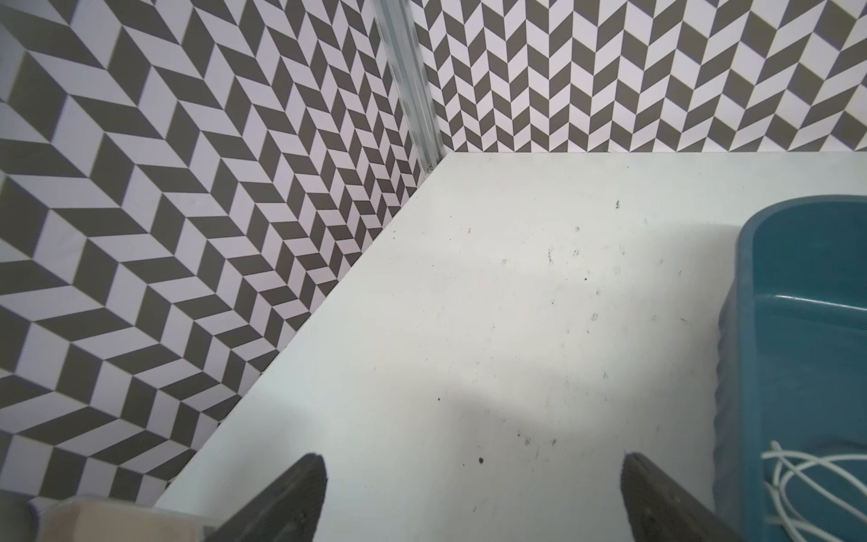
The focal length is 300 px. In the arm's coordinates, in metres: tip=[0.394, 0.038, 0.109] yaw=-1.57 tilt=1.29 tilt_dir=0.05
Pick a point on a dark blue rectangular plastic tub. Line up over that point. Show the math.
Dark blue rectangular plastic tub: at (793, 315)
Spot straight below the gripper: (490, 540)
Gap right in the picture ≈ 0.227 m
Gap up in the picture ≈ 0.107 m
Picture right, in the arm's axes = (cos(yaw), sin(yaw)) = (cos(-1.57), sin(-1.57)) = (0.001, -1.000)
Picture up, in the arm's axes = (-sin(yaw), cos(yaw)) = (1.000, 0.001)
Move = gap right * picture right + gap up * picture up = 0.227 * (0.001, -1.000) + 0.107 * (1.000, 0.001) = (0.107, -0.227) m
Goal = tip + move = (0.394, 0.038) + (0.107, -0.227) = (0.501, -0.189) m
Length of the move = sqrt(0.107^2 + (-0.227)^2) = 0.251 m
Lined up to begin with (within 0.02 m)? 0.251 >= 0.02, so no
